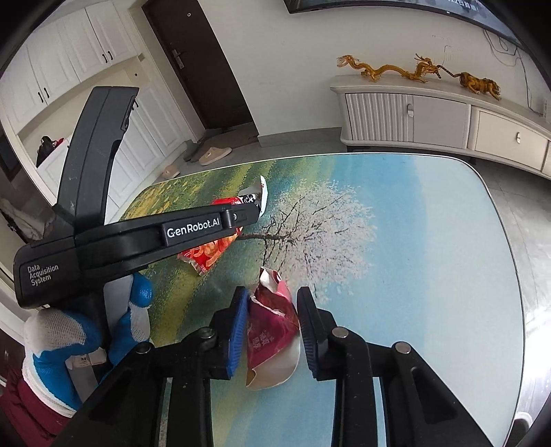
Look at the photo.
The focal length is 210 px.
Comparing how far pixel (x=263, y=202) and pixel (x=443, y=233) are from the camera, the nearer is pixel (x=443, y=233).
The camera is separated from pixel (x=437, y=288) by 10 cm.
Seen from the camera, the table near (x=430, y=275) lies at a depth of 11 cm.
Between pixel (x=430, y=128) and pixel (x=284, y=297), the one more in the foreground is pixel (x=284, y=297).
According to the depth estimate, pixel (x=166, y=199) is 31 cm from the camera.
